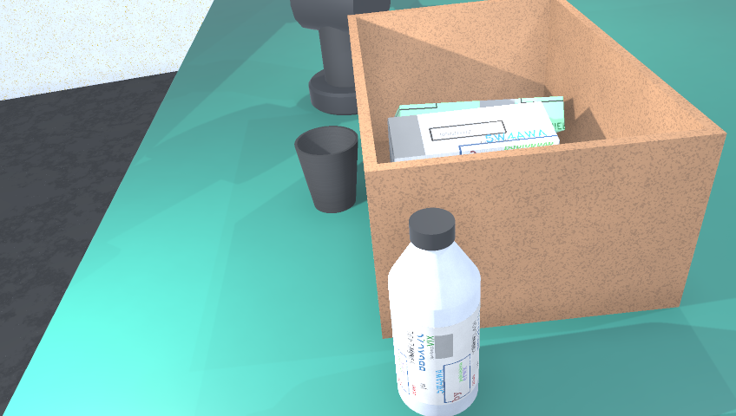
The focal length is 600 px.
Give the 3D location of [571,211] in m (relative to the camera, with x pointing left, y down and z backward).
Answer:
(-0.155, 0.002, -0.461)

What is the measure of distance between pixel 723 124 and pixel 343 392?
2.034 ft

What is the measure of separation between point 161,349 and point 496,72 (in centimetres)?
52.8

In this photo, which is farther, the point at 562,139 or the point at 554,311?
the point at 562,139

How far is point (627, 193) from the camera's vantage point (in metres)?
0.455

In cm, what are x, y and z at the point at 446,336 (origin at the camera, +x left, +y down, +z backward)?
(-5.3, 8.7, -40.7)

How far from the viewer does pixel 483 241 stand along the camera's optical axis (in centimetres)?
47.3

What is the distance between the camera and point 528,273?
0.494 m

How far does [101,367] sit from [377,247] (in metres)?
0.271

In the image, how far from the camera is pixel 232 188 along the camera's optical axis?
758 mm

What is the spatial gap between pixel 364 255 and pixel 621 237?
0.252 m

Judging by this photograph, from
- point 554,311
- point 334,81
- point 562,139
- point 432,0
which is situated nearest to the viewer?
point 554,311

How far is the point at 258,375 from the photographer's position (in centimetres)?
50.5

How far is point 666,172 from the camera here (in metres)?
0.446

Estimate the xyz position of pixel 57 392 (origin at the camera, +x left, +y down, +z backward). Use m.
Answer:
(0.262, 0.156, -0.509)

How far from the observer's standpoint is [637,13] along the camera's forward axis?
1.162 meters

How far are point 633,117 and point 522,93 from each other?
0.266m

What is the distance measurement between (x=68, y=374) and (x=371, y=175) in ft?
1.068

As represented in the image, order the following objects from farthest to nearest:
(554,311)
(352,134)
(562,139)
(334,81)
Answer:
(334,81), (562,139), (352,134), (554,311)

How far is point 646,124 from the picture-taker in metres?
0.530

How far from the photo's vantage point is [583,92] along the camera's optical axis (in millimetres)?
667

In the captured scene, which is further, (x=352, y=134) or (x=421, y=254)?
(x=352, y=134)

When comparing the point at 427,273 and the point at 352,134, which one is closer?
the point at 427,273
